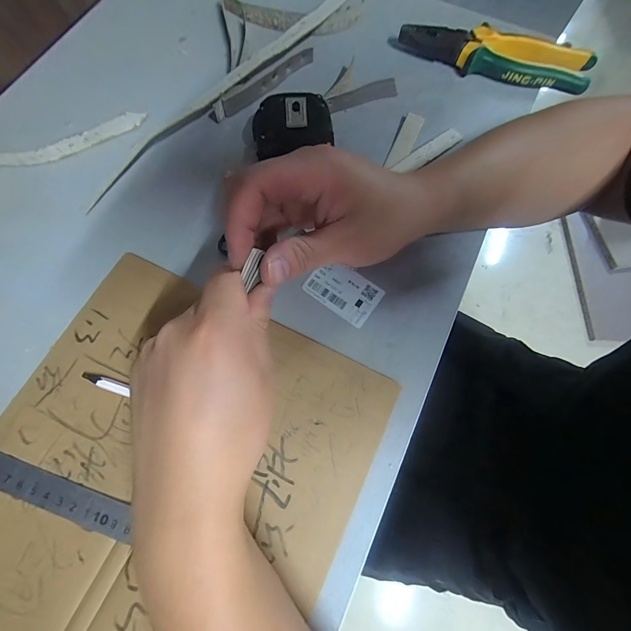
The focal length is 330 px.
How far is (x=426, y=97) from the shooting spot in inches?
13.31

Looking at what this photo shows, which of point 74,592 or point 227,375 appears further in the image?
point 74,592

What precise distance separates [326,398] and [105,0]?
0.52 meters

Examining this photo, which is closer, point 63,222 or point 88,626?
point 88,626

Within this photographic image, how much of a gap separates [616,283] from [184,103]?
120.8cm

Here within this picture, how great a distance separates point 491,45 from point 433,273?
0.881ft

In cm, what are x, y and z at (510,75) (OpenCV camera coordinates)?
(20.0, -24.6, 33.5)

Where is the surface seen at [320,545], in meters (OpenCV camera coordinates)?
(0.003, 0.151, 0.214)

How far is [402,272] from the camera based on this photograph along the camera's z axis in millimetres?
278

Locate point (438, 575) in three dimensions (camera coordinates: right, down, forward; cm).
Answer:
(16.0, 33.9, 42.4)

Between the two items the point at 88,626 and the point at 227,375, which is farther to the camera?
the point at 88,626

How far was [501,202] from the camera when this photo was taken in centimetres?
23.8

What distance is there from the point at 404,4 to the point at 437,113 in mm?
209

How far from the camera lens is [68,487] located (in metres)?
0.22

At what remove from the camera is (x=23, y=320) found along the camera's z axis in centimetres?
26.3

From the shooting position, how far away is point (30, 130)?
12.64 inches

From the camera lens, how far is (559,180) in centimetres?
24.5

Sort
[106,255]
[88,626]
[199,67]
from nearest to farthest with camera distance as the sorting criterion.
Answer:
[88,626], [106,255], [199,67]

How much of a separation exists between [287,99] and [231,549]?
12.74 inches

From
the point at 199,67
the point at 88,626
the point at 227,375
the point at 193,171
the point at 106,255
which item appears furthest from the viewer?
the point at 199,67

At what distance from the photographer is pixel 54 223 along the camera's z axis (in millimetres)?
287

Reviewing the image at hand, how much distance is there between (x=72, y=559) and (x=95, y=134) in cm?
34.4

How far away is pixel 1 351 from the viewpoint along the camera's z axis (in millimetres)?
255
